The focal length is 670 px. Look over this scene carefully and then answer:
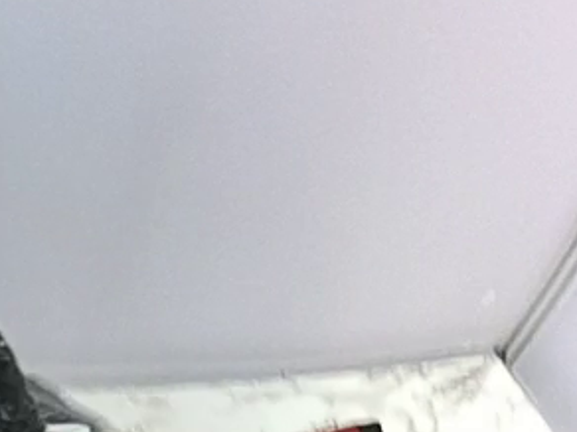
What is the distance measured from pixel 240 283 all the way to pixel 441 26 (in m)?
0.318

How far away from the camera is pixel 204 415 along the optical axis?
631 mm

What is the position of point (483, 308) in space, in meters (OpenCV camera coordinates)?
(0.273, 0.127, 0.902)

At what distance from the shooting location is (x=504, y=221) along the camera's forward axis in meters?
0.796

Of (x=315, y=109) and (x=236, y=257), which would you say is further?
(x=236, y=257)

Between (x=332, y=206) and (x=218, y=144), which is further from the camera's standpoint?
(x=332, y=206)

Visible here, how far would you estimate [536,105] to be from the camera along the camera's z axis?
2.271ft

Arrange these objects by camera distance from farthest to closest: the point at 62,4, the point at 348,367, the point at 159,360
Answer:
the point at 348,367 → the point at 159,360 → the point at 62,4

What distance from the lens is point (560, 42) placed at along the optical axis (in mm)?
650

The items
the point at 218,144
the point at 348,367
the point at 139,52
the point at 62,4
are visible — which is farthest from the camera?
the point at 348,367

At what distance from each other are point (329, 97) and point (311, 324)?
0.965 ft

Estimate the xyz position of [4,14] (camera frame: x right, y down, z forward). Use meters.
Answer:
(-0.192, -0.141, 0.416)

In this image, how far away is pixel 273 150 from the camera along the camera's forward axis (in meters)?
0.585

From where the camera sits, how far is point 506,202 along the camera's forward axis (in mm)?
774

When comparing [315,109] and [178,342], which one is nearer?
[315,109]

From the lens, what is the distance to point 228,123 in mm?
548

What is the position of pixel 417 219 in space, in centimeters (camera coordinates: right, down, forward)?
(14.2, 0.4, 72.3)

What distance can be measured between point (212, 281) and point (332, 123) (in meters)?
0.197

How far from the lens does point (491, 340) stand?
0.922m

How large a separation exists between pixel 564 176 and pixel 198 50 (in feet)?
1.692

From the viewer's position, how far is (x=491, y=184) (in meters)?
0.740

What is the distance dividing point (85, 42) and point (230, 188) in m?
0.194

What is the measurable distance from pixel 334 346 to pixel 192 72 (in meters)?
0.410
